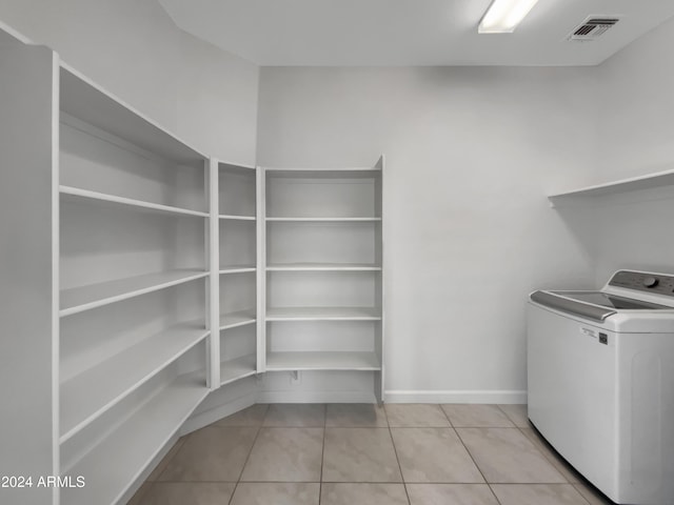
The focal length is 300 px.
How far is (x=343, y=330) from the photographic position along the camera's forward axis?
249 cm

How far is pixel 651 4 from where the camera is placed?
5.87ft

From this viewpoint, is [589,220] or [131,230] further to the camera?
[589,220]

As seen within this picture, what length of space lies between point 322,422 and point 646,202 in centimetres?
275

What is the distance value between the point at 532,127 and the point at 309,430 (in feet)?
9.68

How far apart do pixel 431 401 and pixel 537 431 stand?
2.43ft

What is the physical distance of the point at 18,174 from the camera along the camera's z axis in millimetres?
846

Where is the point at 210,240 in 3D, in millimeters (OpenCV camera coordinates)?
(-809, -77, 1909)

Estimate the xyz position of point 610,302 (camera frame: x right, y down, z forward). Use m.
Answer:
(1.68, 0.31, 1.84)

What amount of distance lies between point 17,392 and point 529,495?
2304 millimetres

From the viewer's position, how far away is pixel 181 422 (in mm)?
1604

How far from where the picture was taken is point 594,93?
2.44m

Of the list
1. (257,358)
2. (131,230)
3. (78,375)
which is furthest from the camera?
(257,358)

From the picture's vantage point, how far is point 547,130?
2.47 metres

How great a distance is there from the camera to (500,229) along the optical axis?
2482mm

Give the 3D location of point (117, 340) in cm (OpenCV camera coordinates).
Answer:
(-112, 45, 153)

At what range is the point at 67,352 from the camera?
4.15 ft

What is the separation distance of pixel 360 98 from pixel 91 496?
2.81 m

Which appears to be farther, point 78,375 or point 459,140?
point 459,140

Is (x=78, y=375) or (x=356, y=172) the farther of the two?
(x=356, y=172)

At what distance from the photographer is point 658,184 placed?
72.6 inches

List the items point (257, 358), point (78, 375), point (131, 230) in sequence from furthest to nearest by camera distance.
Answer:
point (257, 358) > point (131, 230) > point (78, 375)

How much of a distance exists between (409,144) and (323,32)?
3.33 ft
